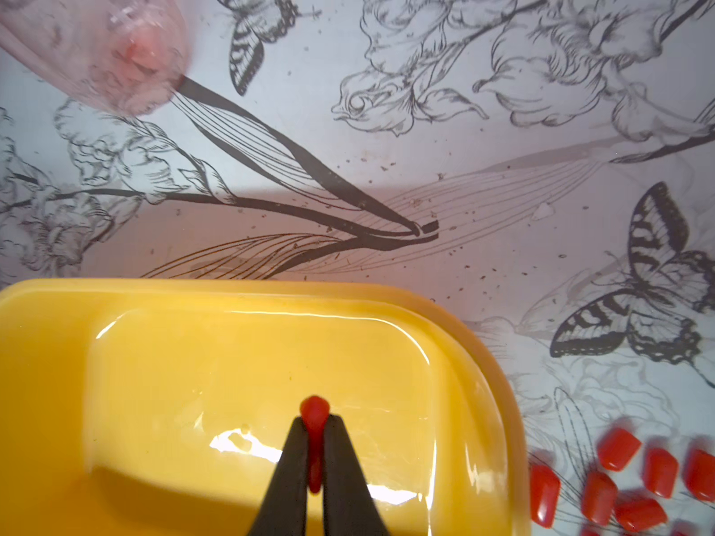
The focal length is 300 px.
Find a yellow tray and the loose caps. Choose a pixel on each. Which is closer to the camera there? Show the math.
Yellow tray: at (34, 333), depth ≈ 17.2 cm
Loose caps: at (660, 467), depth ≈ 13.4 cm
Depths: 13.4 < 17.2
Closer to the camera: loose caps
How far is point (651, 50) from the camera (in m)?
0.15
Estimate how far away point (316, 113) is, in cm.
18.3
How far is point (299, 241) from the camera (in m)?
0.18
